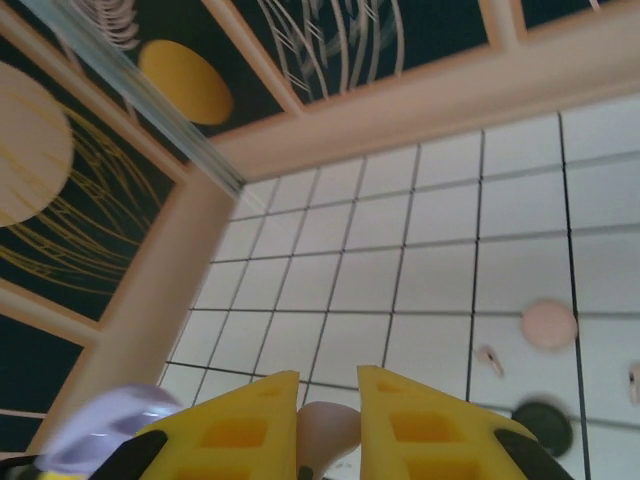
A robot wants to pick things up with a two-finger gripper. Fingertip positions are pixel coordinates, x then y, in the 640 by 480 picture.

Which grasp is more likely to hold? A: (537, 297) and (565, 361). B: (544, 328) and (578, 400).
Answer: A

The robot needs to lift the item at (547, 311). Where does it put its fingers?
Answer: [[512, 333], [589, 321]]

